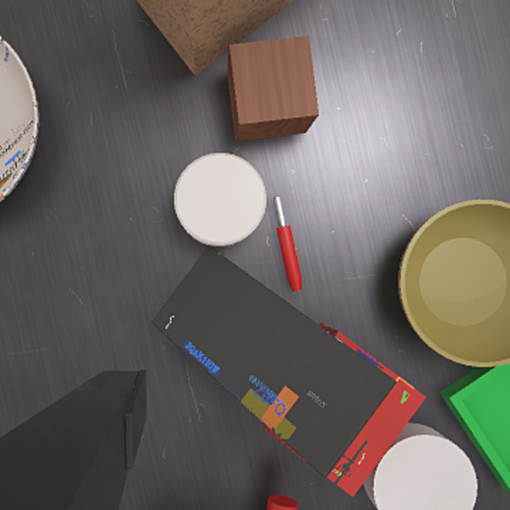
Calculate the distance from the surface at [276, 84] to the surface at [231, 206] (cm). 6.7 cm.
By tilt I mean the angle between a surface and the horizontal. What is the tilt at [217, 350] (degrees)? 32 deg.
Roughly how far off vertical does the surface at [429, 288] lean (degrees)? 90 deg.
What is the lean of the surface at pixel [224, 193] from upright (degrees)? 90 deg.
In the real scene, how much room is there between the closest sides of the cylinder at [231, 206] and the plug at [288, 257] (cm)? 0.6 cm.
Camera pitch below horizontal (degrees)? 85 deg.
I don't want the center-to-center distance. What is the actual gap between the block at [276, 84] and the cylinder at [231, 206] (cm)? 1.3 cm.
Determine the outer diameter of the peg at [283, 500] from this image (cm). 1.6 cm.
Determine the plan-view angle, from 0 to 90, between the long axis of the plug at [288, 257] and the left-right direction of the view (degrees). 78 deg.
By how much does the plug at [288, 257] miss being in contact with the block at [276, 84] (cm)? 3.5 cm.
